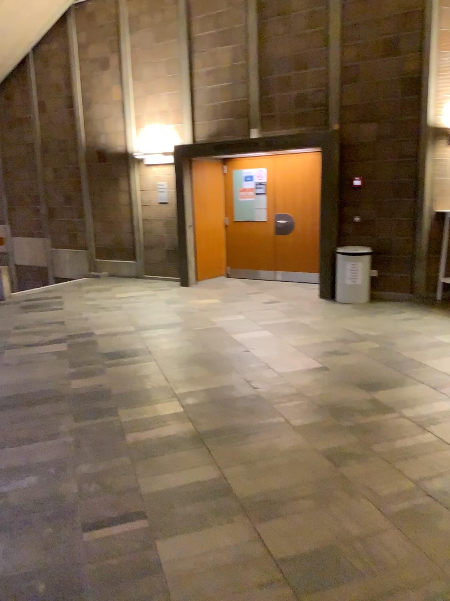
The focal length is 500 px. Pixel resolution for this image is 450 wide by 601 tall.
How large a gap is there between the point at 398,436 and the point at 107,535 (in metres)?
1.80

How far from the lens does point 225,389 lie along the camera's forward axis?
3857 millimetres

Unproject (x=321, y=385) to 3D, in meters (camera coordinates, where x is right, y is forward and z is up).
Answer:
(0.76, 3.90, -0.71)

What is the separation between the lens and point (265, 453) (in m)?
2.92

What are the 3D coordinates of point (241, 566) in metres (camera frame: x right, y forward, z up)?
(0.07, 2.05, -1.12)

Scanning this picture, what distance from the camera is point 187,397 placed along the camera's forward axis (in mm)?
3744

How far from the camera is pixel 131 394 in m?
3.81

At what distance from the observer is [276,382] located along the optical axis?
3969mm

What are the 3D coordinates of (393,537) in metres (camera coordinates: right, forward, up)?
(0.74, 2.18, -1.07)

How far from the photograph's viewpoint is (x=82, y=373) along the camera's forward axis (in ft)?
14.0

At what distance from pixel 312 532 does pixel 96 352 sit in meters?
3.09

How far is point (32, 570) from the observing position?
206 cm

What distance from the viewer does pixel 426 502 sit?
2.43 m

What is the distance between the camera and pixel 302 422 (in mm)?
3283

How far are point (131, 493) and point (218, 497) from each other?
1.48ft

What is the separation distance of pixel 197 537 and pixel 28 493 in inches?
38.5

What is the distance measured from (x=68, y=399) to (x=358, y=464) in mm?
2172
